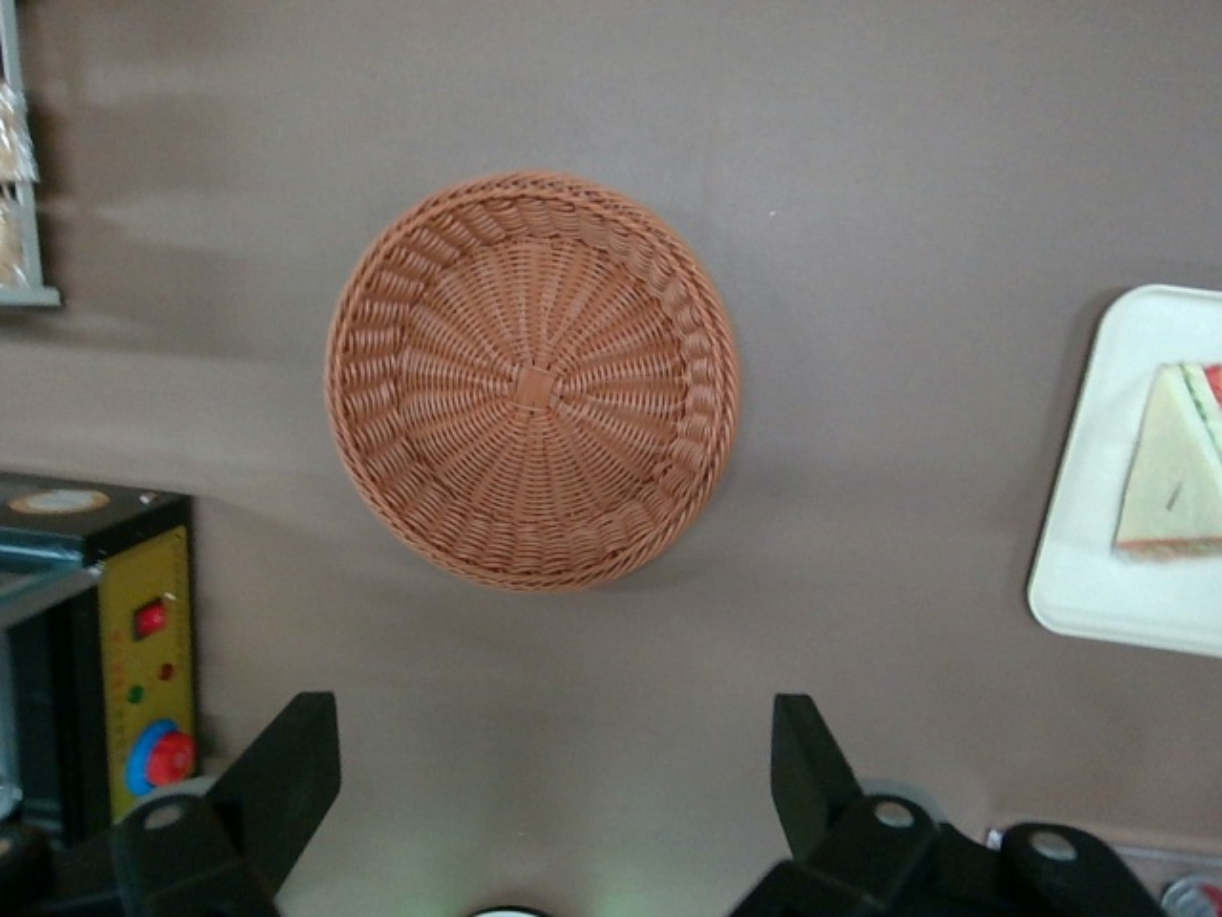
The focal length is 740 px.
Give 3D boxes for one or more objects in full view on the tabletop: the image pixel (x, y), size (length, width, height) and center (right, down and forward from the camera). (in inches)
1. round wicker basket: [533, 381], [11.2, 11.1, 2.2], [-2.2, -2.0, 21.5] in

